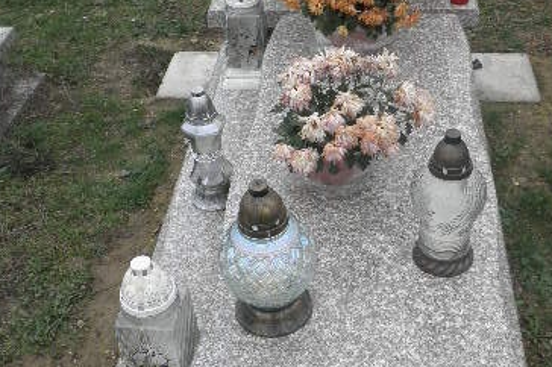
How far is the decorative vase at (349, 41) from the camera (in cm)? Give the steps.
Endpoints: (314, 33), (392, 38)
Real size ~ 24.1 cm
Apparent size = sqrt((392 - 314)**2 + (38 - 33)**2) = 78 px
Focal length ~ 760 px
Depth = focal length * real size / apparent size = 760 * 24.1 / 78 = 234.8 cm
